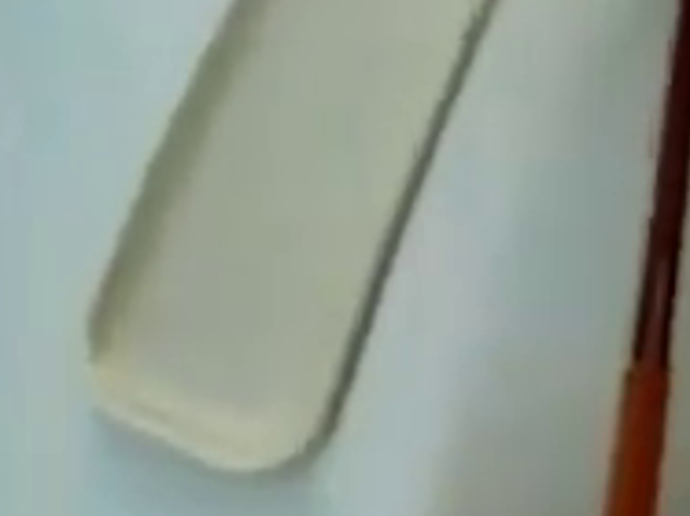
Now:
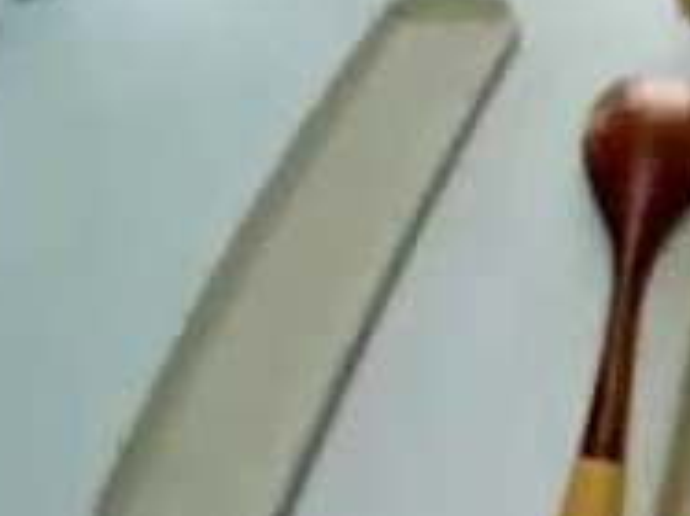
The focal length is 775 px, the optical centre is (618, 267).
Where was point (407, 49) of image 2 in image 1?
out of view
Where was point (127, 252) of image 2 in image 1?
out of view
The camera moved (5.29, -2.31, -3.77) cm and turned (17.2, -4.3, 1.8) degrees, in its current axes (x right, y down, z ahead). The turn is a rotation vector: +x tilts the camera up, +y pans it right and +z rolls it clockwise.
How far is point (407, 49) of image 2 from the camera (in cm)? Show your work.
Same point in image 1: out of view, so can't triangulate
Depth ≈ 26.6 cm
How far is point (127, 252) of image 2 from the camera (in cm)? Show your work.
Same point in image 1: out of view, so can't triangulate
Depth ≈ 22.4 cm
